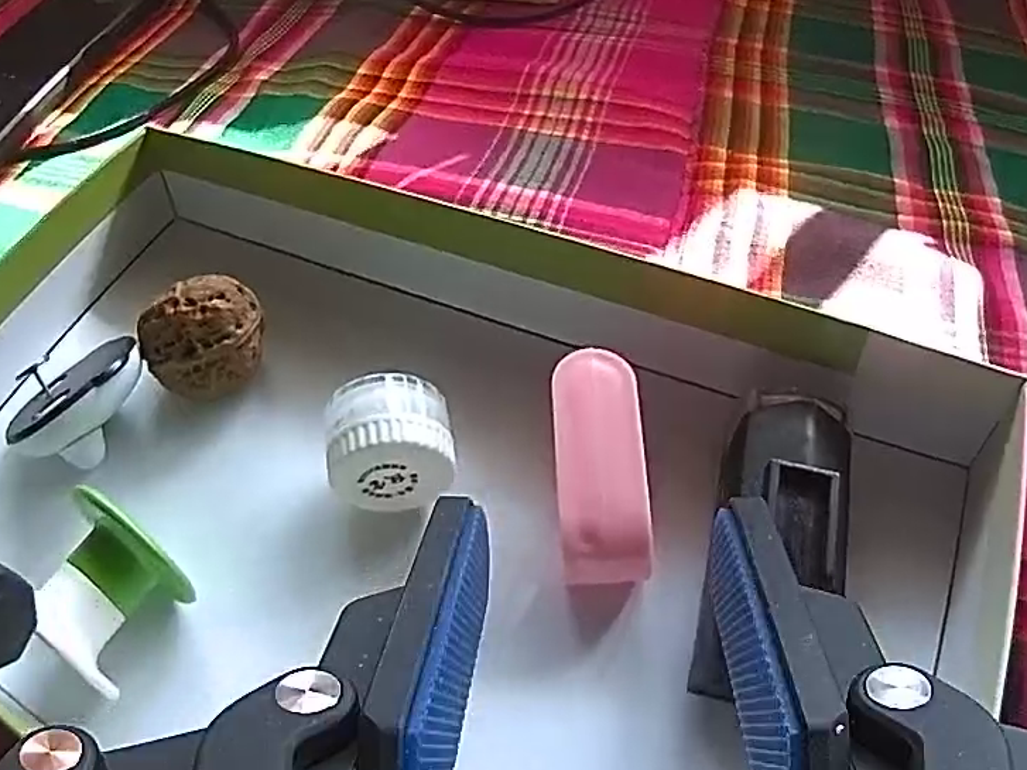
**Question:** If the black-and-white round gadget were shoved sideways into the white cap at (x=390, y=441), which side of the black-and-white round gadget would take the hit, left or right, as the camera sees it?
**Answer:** right

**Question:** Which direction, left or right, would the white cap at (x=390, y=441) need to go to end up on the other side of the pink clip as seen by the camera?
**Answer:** right

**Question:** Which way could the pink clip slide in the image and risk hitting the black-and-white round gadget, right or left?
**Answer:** left

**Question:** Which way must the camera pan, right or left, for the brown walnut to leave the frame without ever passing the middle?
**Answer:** right

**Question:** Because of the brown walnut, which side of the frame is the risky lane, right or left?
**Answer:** left

